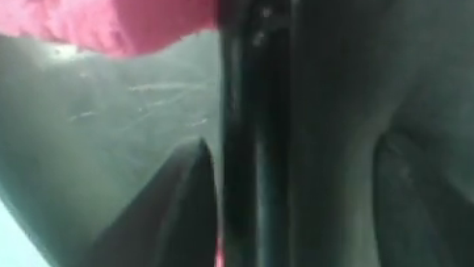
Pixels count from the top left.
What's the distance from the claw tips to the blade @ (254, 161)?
The gap from the gripper tips to the blade @ (254, 161) is around 1.7 cm.
